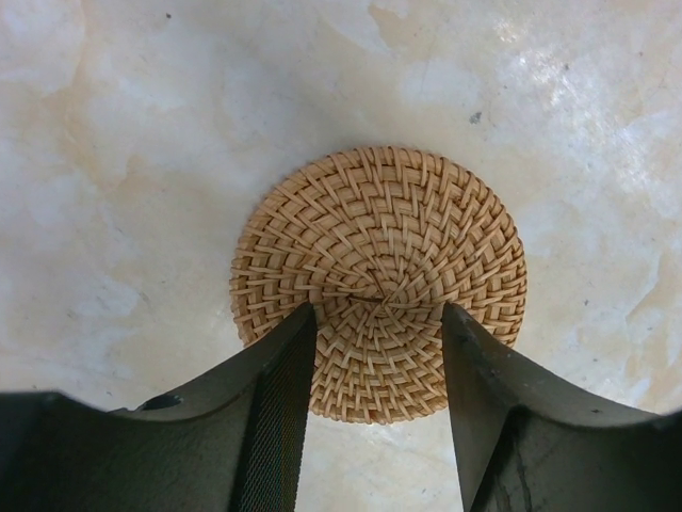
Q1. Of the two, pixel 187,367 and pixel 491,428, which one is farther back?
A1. Pixel 187,367

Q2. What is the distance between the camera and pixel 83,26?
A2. 13.9 cm

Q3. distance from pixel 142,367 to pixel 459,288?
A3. 11.3 cm

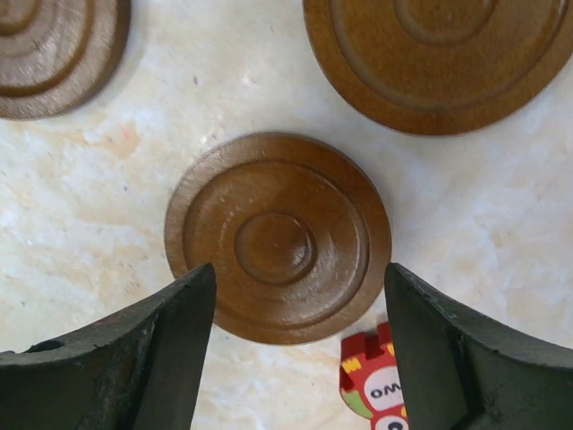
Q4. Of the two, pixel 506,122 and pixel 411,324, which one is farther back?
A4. Pixel 506,122

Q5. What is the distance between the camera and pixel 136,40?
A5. 17.4 cm

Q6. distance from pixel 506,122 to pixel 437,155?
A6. 3.2 cm

